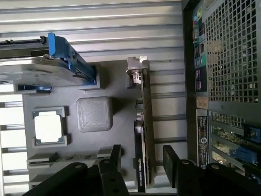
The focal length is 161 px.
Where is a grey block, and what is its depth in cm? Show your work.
Location: (94, 114)
Edge pixels: (77, 115), (112, 113)
Span in the image = √((112 − 77)² + (115 − 113)²) = 35 px
Actual span ≈ 2.9 cm
Distance = focal length × actual span ÷ span in the image = 161 × 2.9 ÷ 35 = 13.3 cm
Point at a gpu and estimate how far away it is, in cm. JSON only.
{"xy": [139, 155], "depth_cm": 20.0}
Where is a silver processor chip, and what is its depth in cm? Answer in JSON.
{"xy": [49, 126], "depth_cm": 25.5}
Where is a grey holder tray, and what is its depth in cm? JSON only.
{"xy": [118, 85], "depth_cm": 27.2}
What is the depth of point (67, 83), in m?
0.244
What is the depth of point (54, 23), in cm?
27.7
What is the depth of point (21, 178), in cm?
28.0
